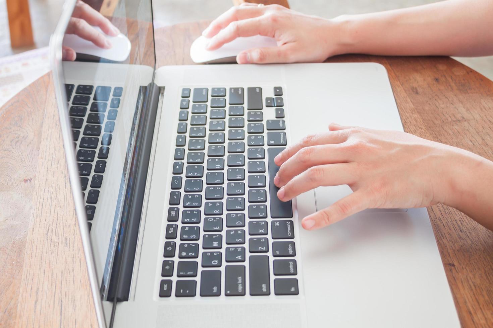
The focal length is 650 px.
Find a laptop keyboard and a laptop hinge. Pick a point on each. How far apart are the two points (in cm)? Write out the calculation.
Laptop keyboard: at (228, 197), depth ≈ 74.6 cm
Laptop hinge: at (133, 198), depth ≈ 73.2 cm
Gap in the image plane ≈ 10.7 cm
Depth gap = 74.6 − 73.2 = 1.4 cm
Total distance = √(gap in the image plane² + depth gap²) = √(10.7² + 1.4²) = 10.8 cm
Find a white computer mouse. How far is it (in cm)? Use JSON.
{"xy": [227, 49], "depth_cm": 94.1}
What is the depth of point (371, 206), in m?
0.712
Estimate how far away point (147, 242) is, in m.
0.706
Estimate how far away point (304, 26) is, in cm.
93.9
